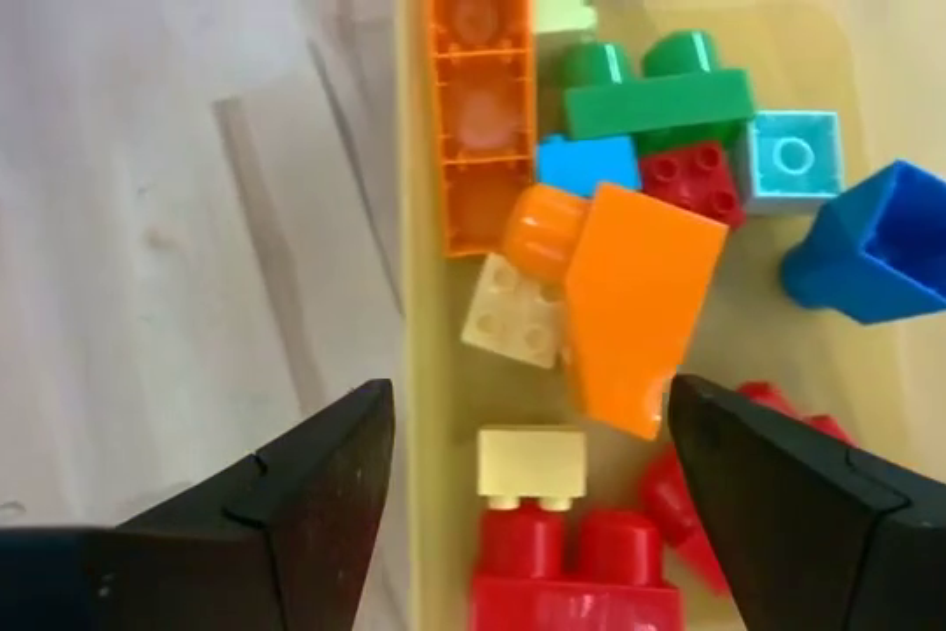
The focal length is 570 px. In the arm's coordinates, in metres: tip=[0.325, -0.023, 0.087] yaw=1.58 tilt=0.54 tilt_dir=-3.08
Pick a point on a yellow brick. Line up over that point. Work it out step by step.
Yellow brick: pixel (531, 454)
Where the gripper would land: (529, 415)
Error right in the image ~ -0.001 m
Error up in the image ~ -0.012 m
Image right, in the arm's axes = (cos(yaw), sin(yaw)) = (cos(1.58), sin(1.58)) = (-0.009, 1.000)
Image up, in the arm's axes = (-sin(yaw), cos(yaw)) = (-1.000, -0.009)
Move = error right * image right + error up * image up = -0.001 * (-0.009, 1.000) + (-0.012) * (-1.000, -0.009) = (0.012, -0.001) m
Goal = tip + move = (0.325, -0.023) + (0.012, -0.001) = (0.337, -0.024) m
Length of the move = sqrt(0.012**2 + (-0.001)**2) = 0.012 m
Lined up before the move (within 0.02 m)? 0.012 < 0.02, so yes
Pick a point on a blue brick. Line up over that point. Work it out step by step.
Blue brick: pixel (897, 219)
Where the gripper would land: (529, 415)
Error right in the image ~ 0.109 m
Error up in the image ~ 0.056 m
Image right, in the arm's axes = (cos(yaw), sin(yaw)) = (cos(1.58), sin(1.58)) = (-0.009, 1.000)
Image up, in the arm's axes = (-sin(yaw), cos(yaw)) = (-1.000, -0.009)
Move = error right * image right + error up * image up = 0.109 * (-0.009, 1.000) + 0.056 * (-1.000, -0.009) = (-0.057, 0.108) m
Goal = tip + move = (0.325, -0.023) + (-0.057, 0.108) = (0.268, 0.085) m
Length of the move = sqrt((-0.057)**2 + 0.108**2) = 0.122 m
Lined up before the move (within 0.02 m)? 0.122 >= 0.02, so no
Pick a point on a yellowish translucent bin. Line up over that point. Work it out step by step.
Yellowish translucent bin: pixel (932, 70)
Where the gripper would land: (529, 415)
Error right in the image ~ 0.164 m
Error up in the image ~ 0.136 m
Image right, in the arm's axes = (cos(yaw), sin(yaw)) = (cos(1.58), sin(1.58)) = (-0.009, 1.000)
Image up, in the arm's axes = (-sin(yaw), cos(yaw)) = (-1.000, -0.009)
Move = error right * image right + error up * image up = 0.164 * (-0.009, 1.000) + 0.136 * (-1.000, -0.009) = (-0.137, 0.163) m
Goal = tip + move = (0.325, -0.023) + (-0.137, 0.163) = (0.188, 0.140) m
Length of the move = sqrt((-0.137)**2 + 0.163**2) = 0.213 m
Lined up before the move (within 0.02 m)? 0.213 >= 0.02, so no
